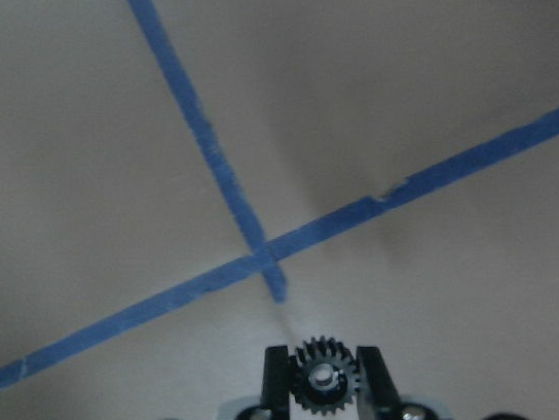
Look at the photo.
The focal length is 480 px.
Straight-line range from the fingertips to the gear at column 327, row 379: 0.4 in.
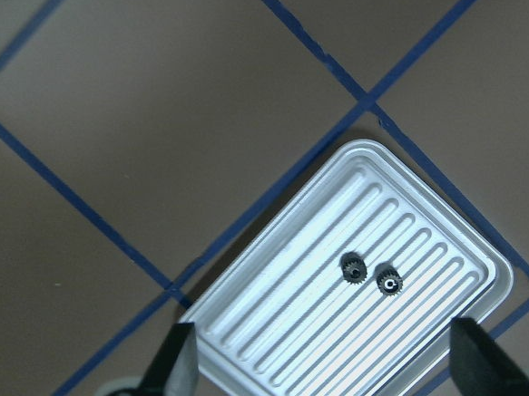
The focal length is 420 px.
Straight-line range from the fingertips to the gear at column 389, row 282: 9.0 in.
